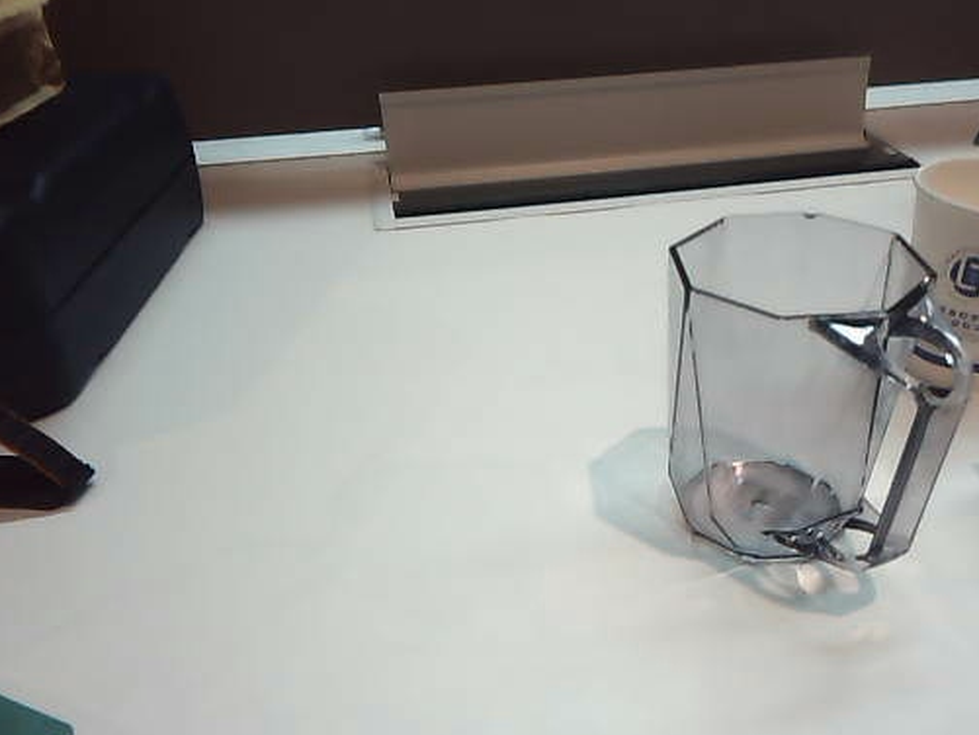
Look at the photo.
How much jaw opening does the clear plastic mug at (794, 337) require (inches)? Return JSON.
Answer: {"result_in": 3.6}
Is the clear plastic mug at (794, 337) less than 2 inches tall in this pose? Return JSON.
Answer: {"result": false}
